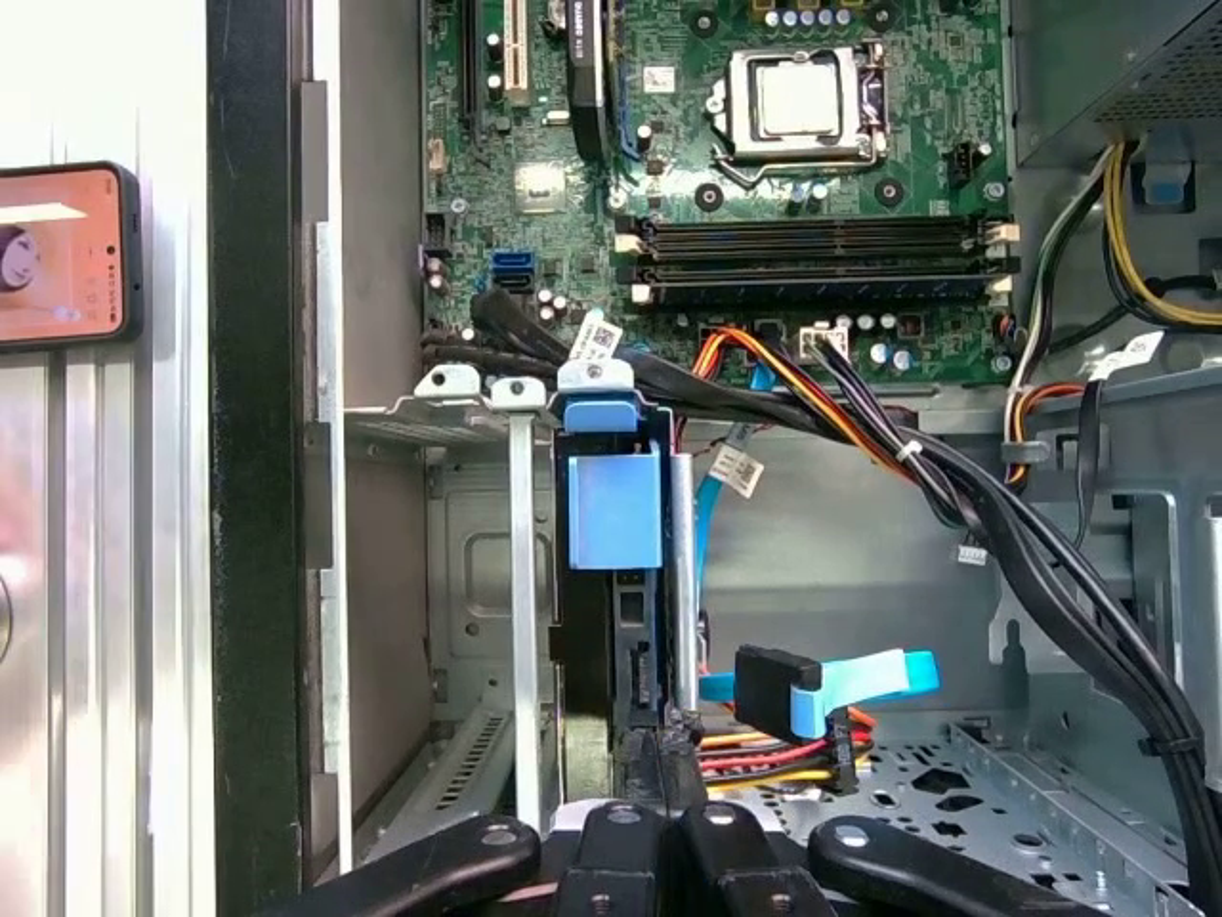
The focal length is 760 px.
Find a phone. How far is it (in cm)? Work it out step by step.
Pixel: (69, 218)
Edges: (71, 165), (71, 344)
Span in pixels = 344 - 165 = 179 px
Actual span: about 7.8 cm
Depth = focal length * actual span / span in pixels = 760 * 7.8 / 179 = 33.1 cm
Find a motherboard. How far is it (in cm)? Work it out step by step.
Pixel: (783, 170)
Edges: (426, 191), (1009, 191)
Span in pixels = 1009 - 426 = 583 px
Actual span: about 24.2 cm
Depth = focal length * actual span / span in pixels = 760 * 24.2 / 583 = 31.5 cm
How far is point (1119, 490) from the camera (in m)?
0.246
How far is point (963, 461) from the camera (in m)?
0.252
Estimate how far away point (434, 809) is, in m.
0.218
